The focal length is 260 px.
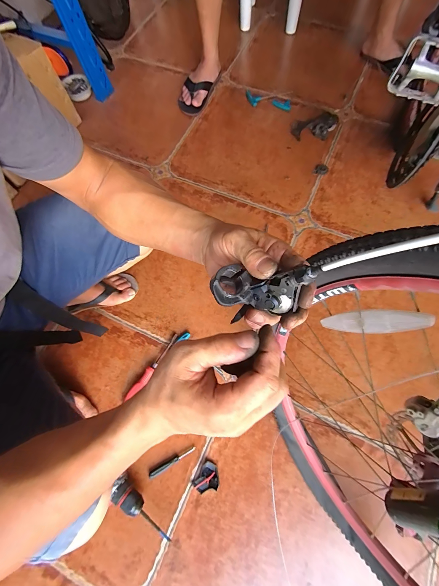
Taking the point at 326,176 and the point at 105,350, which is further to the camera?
the point at 326,176

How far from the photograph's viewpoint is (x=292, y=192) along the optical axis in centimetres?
81.0

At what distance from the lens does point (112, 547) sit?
1.712 feet

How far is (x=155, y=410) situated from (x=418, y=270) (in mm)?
255

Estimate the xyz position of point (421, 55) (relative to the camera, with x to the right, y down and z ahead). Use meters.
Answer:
(0.275, -0.324, 0.348)

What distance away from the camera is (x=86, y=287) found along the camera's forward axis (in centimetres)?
46.1

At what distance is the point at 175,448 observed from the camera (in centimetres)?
58.1

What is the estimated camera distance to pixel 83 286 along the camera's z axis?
18.01 inches

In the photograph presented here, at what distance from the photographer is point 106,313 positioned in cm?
69.7

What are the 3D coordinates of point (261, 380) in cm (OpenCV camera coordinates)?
(2.9, 5.9, 17.3)

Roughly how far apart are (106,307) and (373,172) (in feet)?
2.953

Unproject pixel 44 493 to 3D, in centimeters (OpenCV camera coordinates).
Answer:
(-13.7, 15.6, 19.9)

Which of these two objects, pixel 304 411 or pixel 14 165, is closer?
pixel 14 165

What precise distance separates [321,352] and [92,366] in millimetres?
582

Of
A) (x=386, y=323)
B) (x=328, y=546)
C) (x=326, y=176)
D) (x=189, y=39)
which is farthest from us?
(x=189, y=39)

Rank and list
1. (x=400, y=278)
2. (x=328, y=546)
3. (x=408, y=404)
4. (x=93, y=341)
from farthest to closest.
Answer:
(x=93, y=341) > (x=328, y=546) > (x=408, y=404) > (x=400, y=278)

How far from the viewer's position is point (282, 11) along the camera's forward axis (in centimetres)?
106.0

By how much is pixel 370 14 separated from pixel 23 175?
1622 mm

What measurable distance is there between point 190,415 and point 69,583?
25.95 inches

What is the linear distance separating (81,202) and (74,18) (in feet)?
2.739

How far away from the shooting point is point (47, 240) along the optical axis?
0.410 meters

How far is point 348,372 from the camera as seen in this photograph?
628mm

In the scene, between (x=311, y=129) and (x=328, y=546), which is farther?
(x=311, y=129)
